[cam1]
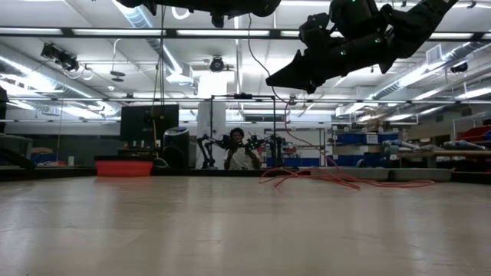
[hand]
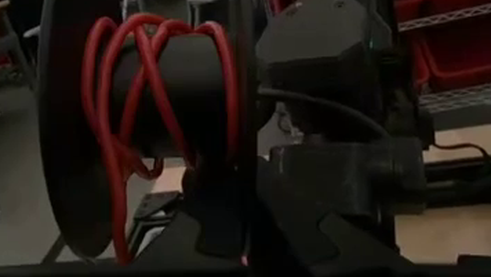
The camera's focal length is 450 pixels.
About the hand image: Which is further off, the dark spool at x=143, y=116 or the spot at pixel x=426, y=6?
the spot at pixel x=426, y=6
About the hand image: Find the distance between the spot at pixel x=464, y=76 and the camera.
181.7 cm
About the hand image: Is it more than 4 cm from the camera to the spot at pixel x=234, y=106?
yep
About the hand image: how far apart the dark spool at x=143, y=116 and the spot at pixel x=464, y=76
193.4 cm
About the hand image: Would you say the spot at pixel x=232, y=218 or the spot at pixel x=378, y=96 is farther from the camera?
the spot at pixel x=378, y=96
